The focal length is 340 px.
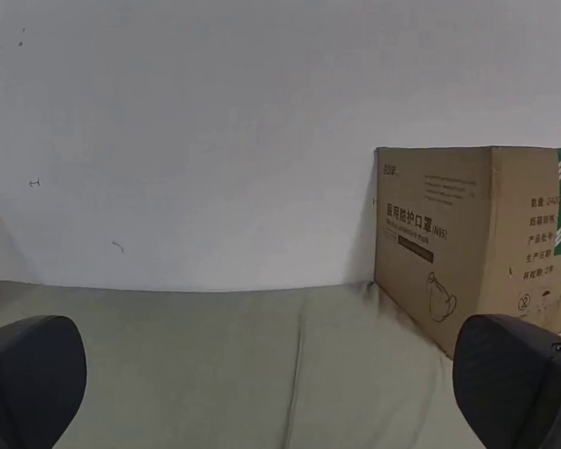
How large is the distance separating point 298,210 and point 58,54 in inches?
41.59

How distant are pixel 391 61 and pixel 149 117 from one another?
0.896 meters

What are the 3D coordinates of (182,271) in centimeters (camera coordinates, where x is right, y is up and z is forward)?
(-34.2, -17.3, 115.3)

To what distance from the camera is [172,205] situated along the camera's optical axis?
1.104 meters

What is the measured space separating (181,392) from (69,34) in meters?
1.203

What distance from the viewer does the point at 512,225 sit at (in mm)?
605

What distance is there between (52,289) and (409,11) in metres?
1.723

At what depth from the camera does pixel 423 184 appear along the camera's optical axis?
85.6 cm

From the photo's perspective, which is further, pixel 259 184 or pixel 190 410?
pixel 259 184

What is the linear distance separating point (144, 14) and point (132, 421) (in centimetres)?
119.3

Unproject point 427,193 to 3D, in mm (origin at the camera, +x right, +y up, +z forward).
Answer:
(391, 72, 842)

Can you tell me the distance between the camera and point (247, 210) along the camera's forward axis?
114.1cm

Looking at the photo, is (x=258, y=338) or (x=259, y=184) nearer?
(x=258, y=338)

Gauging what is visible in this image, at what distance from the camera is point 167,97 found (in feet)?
3.364

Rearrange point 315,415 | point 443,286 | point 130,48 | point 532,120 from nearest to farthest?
point 315,415
point 443,286
point 130,48
point 532,120

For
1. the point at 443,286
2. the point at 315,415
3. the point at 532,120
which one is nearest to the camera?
the point at 315,415

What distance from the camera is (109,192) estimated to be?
41.94 inches

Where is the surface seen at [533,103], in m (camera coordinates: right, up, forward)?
(1.197, 0.502, 1.212)

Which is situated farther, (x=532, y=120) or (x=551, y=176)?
(x=532, y=120)

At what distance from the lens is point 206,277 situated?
116.8cm

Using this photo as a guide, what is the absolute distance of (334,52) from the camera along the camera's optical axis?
1061 millimetres

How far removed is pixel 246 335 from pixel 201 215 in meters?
0.449

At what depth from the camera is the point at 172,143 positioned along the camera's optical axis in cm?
106.1
